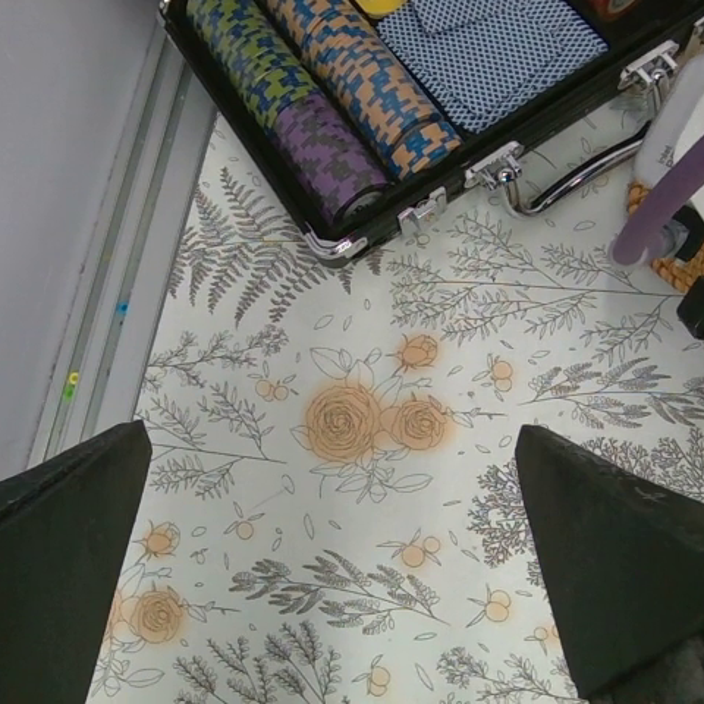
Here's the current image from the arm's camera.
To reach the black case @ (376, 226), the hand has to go right.
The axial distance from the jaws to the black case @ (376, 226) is 17.7 centimetres.
